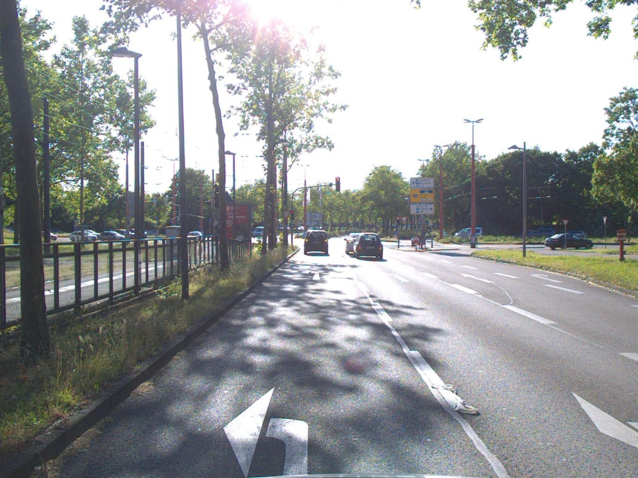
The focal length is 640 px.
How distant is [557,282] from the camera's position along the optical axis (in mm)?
20854

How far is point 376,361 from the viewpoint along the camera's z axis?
784cm

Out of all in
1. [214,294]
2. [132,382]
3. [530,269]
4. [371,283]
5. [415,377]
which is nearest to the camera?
[132,382]

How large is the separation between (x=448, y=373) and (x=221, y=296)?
6.92 meters

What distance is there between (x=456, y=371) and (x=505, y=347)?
1.89m

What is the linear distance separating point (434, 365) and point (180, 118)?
739 cm

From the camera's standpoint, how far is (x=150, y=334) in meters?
7.72

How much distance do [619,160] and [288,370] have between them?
41582mm

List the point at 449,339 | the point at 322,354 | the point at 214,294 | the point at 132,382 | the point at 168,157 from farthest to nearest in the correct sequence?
the point at 168,157
the point at 214,294
the point at 449,339
the point at 322,354
the point at 132,382

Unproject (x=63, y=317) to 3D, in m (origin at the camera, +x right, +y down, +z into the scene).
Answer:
(-3.28, 0.97, 8.41)

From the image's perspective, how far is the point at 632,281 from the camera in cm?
1836

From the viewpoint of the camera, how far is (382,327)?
35.5ft

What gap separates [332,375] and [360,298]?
27.6 ft

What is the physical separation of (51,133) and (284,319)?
36.6 meters

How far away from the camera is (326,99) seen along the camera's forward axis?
3161 centimetres

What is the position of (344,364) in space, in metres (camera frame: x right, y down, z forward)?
(0.30, 1.42, 7.65)

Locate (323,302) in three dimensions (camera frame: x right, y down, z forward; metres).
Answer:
(0.10, 1.34, 14.19)

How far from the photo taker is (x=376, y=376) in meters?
7.01

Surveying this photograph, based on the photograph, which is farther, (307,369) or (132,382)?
(307,369)

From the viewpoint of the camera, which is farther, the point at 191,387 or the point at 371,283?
the point at 371,283

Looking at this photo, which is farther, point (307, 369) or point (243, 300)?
point (243, 300)

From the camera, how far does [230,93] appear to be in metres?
27.9

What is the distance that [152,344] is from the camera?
24.5 feet
